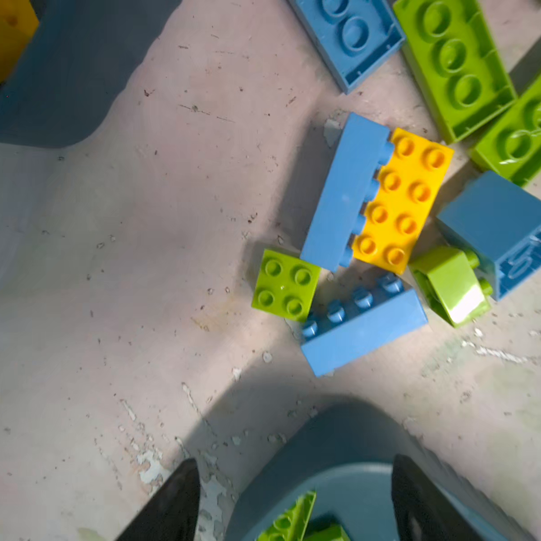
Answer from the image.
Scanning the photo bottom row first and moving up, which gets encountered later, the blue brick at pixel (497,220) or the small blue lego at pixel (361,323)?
the blue brick
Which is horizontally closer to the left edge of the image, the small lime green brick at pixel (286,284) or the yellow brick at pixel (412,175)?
the small lime green brick
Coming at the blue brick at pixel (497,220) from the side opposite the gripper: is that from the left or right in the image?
right
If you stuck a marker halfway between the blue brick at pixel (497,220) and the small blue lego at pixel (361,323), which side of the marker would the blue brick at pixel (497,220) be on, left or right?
right
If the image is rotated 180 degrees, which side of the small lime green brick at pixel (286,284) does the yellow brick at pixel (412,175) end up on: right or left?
left
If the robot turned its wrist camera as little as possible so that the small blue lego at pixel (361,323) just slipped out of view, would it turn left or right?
left
